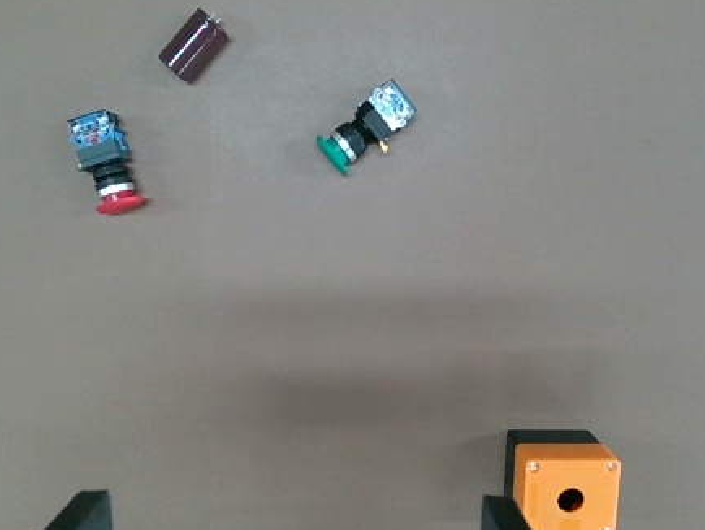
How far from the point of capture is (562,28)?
1.699ft

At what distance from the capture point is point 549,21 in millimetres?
517

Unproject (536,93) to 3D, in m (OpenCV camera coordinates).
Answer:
(0.152, -0.142, 0.525)

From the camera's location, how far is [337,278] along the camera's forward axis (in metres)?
0.55

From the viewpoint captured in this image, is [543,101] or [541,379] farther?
[541,379]

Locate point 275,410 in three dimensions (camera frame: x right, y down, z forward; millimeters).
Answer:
(-70, 131, 561)

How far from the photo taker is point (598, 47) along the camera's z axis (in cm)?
52.0

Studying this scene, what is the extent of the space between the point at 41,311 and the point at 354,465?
12.27 inches

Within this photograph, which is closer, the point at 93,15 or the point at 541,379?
the point at 93,15

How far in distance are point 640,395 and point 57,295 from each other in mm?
526

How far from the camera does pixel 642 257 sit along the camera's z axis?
545 millimetres

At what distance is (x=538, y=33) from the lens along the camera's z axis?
20.40 inches

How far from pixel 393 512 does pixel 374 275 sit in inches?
8.79

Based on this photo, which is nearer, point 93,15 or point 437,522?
point 93,15

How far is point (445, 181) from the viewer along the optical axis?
1.753ft

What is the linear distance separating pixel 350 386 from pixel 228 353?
11.2 cm

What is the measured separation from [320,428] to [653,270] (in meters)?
0.32

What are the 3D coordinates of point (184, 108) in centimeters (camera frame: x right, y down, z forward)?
(-14.0, -13.0, 52.4)

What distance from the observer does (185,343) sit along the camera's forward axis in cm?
55.2

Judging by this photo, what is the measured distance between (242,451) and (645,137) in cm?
44.4

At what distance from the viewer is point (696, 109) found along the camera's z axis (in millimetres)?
528
